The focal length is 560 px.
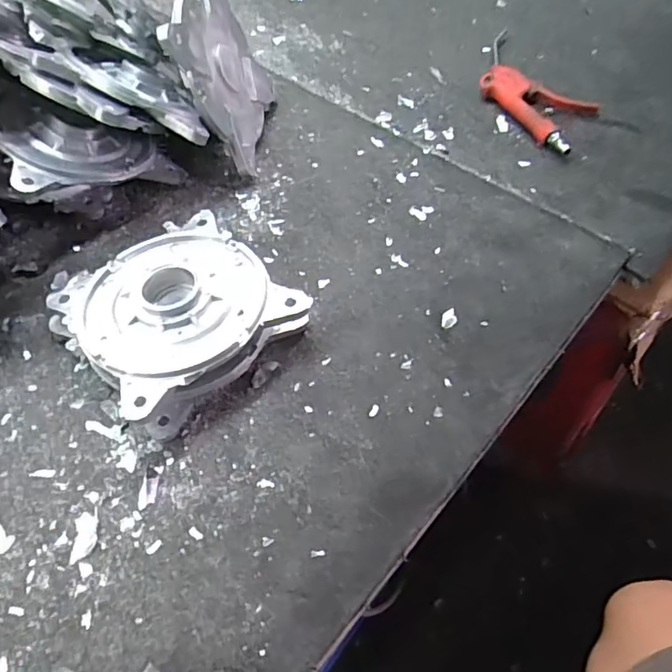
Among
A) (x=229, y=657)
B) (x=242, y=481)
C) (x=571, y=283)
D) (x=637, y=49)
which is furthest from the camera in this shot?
(x=637, y=49)

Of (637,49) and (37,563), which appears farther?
(637,49)

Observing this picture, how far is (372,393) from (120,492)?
0.184m

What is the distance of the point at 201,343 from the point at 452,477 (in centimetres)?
19.3

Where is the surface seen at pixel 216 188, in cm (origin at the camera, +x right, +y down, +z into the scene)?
(-11.4, -14.0, 53.1)

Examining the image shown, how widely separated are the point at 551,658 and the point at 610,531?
0.742 feet

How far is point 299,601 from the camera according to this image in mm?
330

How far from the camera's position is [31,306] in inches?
17.69

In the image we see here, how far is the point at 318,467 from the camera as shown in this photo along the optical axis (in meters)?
0.379

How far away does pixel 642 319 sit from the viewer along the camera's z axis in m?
0.701

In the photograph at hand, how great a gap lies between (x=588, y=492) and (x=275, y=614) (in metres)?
0.769

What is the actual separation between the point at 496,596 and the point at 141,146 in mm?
877

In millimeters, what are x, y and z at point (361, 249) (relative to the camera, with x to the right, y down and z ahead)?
(22, -75, 490)

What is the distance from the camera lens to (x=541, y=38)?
0.675 meters

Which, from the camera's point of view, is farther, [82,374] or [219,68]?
[219,68]

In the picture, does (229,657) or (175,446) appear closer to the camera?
(229,657)

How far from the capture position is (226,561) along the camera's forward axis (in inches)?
13.53

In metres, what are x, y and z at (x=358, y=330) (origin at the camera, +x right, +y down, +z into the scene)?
(0.018, -0.004, 0.444)

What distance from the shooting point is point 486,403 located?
410 millimetres

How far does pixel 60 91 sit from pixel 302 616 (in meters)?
0.419

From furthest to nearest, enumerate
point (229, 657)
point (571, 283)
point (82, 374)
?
point (571, 283) > point (82, 374) > point (229, 657)

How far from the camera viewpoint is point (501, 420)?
40.2 cm

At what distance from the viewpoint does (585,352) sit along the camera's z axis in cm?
77.8
